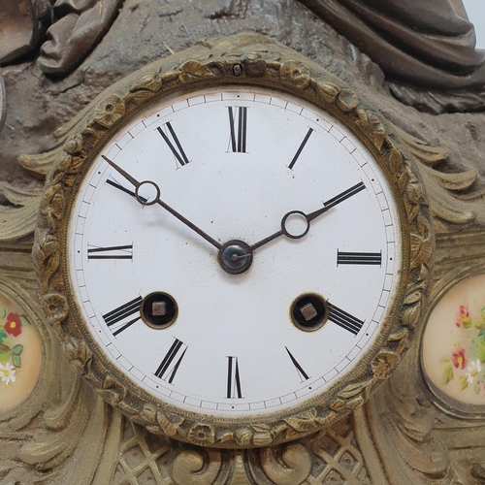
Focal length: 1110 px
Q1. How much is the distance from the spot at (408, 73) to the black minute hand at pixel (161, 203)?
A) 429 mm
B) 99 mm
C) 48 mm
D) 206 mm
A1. B) 99 mm

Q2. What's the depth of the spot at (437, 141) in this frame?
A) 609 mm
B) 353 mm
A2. B) 353 mm

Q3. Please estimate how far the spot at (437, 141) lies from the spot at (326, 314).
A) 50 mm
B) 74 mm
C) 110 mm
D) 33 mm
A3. B) 74 mm

